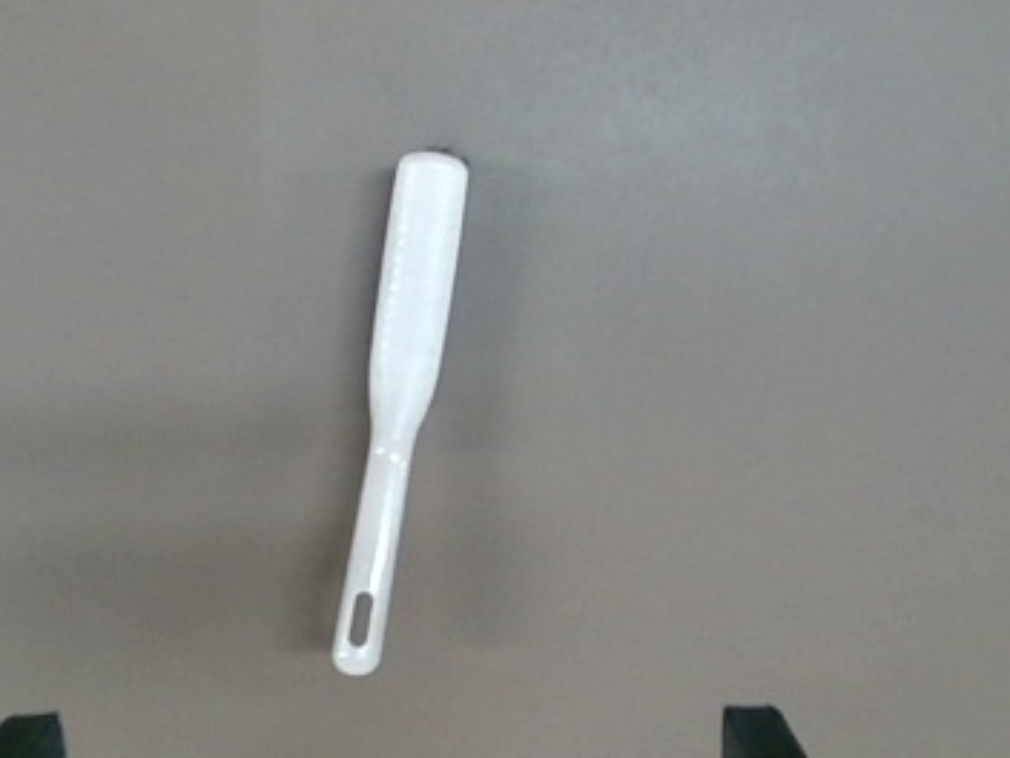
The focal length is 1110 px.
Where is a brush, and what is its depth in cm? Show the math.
Position in the image: (400, 391)
Opposite edges: (362, 674), (434, 154)
Size in the image = √((434 − 362)² + (674 − 154)²) = 525 px
Actual size ≈ 27.5 cm
Depth = focal length × actual size / size in the image = 1110 × 27.5 / 525 = 58.1 cm
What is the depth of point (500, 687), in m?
0.662
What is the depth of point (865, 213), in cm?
63.7
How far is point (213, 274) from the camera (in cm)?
64.0
